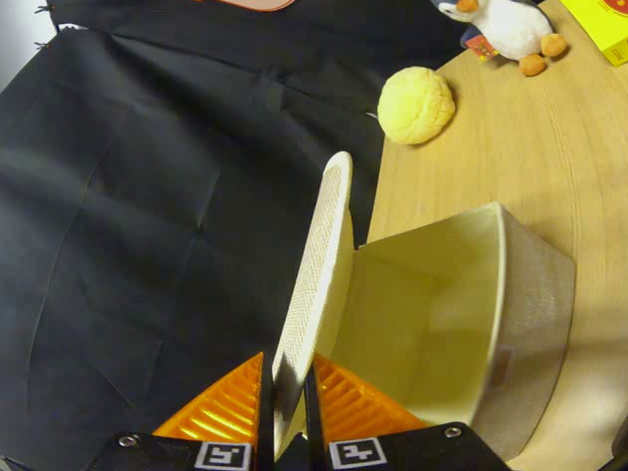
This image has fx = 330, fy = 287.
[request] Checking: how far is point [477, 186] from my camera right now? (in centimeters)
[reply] 45.5 cm
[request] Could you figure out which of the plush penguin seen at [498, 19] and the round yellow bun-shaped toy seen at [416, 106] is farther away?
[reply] The round yellow bun-shaped toy
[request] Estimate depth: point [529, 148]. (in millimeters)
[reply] 374 mm
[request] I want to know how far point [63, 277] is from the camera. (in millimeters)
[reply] 670 mm
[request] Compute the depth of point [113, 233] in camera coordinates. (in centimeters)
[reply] 76.0 cm
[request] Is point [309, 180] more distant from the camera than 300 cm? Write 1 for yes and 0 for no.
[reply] 0
